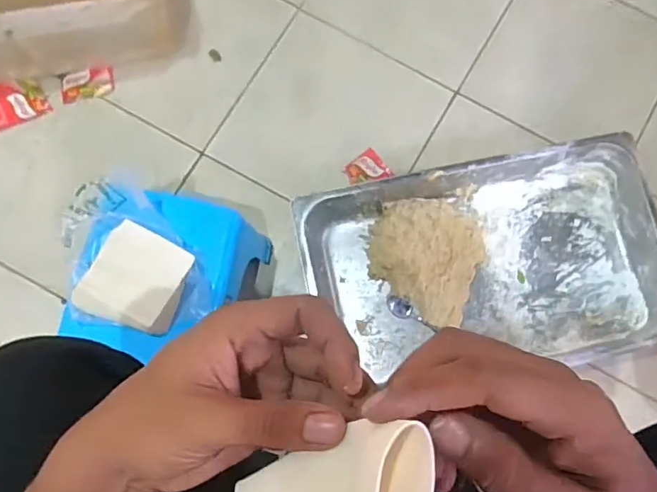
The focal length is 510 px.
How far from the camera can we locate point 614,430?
0.583ft

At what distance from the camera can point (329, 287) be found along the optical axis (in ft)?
2.572

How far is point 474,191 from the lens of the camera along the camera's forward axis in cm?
79.5

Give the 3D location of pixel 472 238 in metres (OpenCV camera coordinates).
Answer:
(0.224, -0.010, 0.764)

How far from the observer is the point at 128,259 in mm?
639

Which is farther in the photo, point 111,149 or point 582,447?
point 111,149

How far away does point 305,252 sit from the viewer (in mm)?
754

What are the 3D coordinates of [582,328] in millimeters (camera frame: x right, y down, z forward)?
(392, 126, 723)

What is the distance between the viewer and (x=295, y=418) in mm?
214

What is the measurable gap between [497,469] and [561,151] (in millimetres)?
694

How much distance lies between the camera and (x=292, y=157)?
2.941 ft

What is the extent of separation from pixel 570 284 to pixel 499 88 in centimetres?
35.5

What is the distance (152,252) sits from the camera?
2.085 ft

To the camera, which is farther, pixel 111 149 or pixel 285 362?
pixel 111 149

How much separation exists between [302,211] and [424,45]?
0.386m

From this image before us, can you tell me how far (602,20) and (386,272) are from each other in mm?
608

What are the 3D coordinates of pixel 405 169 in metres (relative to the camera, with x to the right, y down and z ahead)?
(0.131, -0.120, 0.840)

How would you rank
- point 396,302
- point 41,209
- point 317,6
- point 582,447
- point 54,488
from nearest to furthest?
1. point 582,447
2. point 54,488
3. point 396,302
4. point 41,209
5. point 317,6

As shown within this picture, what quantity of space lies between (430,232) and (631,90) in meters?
0.457

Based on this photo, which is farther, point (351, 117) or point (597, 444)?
point (351, 117)

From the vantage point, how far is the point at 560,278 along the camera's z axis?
753 millimetres

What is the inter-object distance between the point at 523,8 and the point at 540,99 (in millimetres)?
177

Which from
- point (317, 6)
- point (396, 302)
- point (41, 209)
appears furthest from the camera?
point (317, 6)
